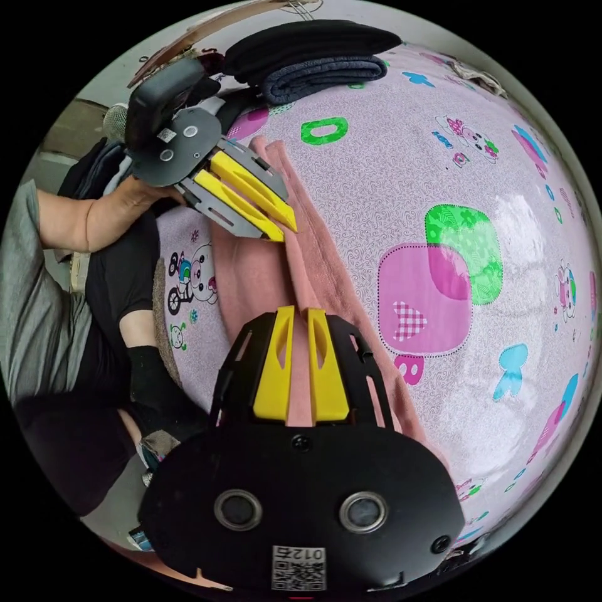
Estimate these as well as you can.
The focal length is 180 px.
I want the one farther from the camera, the spot at x=332, y=459 or the spot at x=422, y=227. The spot at x=422, y=227
quick check: the spot at x=157, y=407 or the spot at x=410, y=416 closer to cam? The spot at x=410, y=416
Camera-to-spot at x=426, y=187 range, in cm? 18.3 centimetres
What's the camera's distance to the spot at x=325, y=170, in cm? 22.8 centimetres
What's the camera depth reading for the spot at x=271, y=444, in cm? 4.4 centimetres
